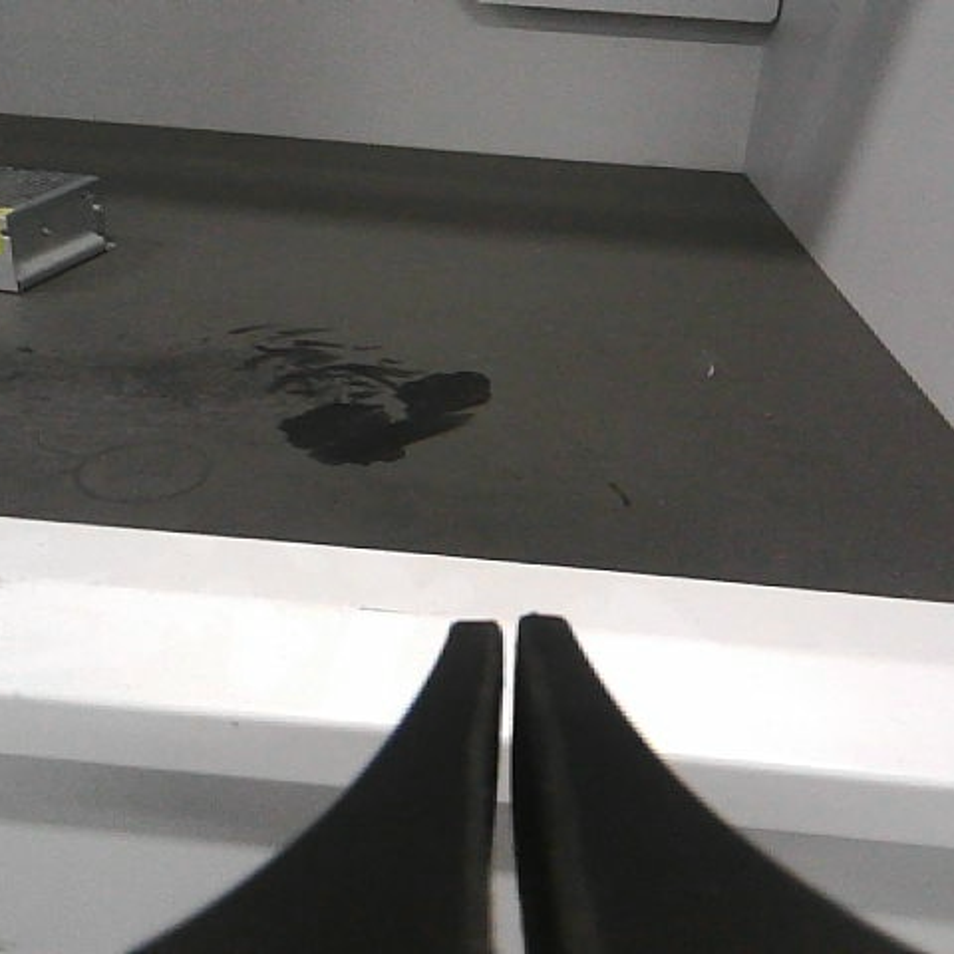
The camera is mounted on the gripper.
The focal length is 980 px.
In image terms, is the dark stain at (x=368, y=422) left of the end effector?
yes
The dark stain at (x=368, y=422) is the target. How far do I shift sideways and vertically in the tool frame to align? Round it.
left: 0.05 metres, then down: 0.06 metres
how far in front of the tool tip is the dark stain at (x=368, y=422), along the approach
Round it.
0.27 metres
